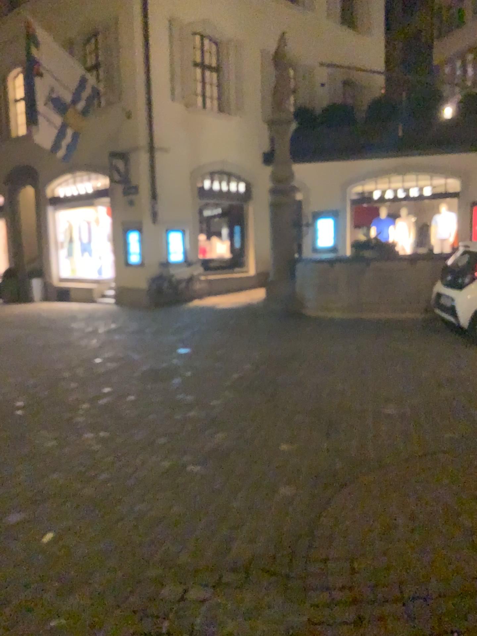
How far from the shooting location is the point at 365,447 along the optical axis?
154 inches

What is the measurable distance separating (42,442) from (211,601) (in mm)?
2318

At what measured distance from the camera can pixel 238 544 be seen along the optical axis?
2.73 meters

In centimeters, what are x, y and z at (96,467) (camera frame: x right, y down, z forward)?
(-96, 106, 366)

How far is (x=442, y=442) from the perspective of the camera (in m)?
3.93

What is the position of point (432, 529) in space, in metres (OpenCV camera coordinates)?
(1.01, 1.13, 2.78)

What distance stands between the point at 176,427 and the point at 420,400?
2.24 meters

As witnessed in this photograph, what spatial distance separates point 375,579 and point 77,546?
1.47 m

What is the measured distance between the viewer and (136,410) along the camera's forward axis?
4824 millimetres

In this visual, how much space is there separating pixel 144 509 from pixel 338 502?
1.12 metres

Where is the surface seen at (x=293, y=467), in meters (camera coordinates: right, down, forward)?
(0.37, 1.05, 3.61)

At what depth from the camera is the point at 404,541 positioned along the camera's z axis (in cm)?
269

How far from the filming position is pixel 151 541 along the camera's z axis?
2.76 m

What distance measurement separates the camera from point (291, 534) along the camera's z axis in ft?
9.20

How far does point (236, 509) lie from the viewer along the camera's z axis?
307 centimetres

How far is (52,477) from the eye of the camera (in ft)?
11.6
